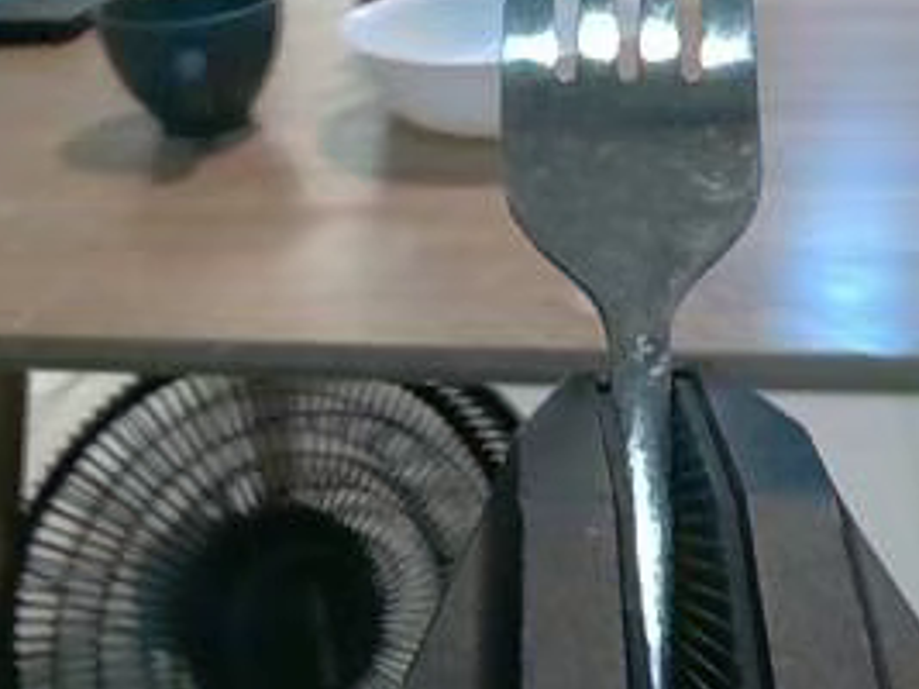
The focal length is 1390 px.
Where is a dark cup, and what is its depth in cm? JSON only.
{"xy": [187, 46], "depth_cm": 66.7}
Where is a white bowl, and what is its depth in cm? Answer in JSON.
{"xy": [449, 77], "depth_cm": 64.6}
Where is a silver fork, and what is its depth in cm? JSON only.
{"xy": [631, 167], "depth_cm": 12.2}
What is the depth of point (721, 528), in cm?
8.3
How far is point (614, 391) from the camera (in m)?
0.10
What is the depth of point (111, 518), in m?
0.78
